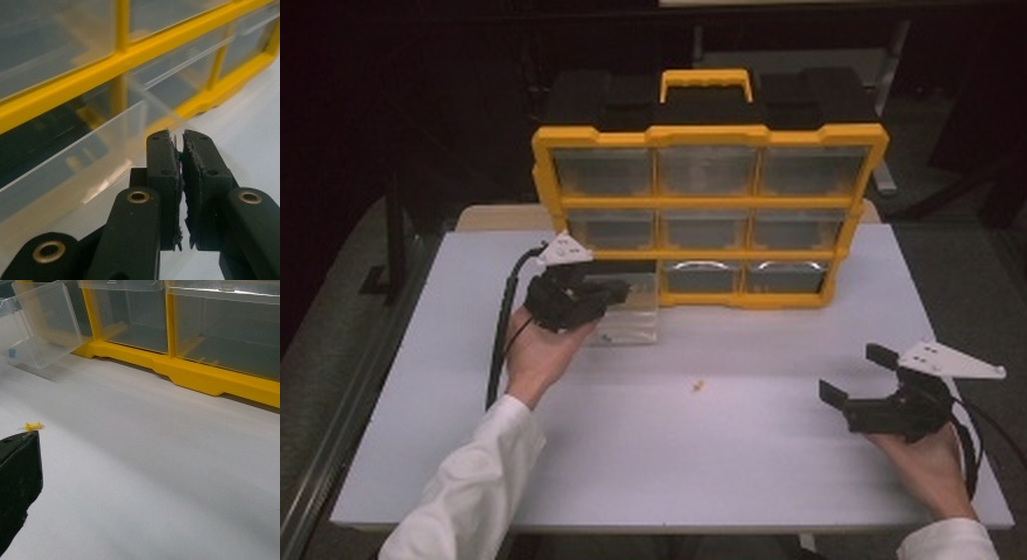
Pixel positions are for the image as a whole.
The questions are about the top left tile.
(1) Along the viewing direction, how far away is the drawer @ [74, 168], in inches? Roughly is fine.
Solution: 6 in
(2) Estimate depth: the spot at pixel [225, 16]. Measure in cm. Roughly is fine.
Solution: 21 cm
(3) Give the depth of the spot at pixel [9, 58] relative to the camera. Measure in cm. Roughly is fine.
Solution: 12 cm
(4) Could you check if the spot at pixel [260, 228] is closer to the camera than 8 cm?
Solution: yes
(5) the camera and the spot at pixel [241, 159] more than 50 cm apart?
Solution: no
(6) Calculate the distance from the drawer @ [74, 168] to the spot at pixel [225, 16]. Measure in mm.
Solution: 164 mm
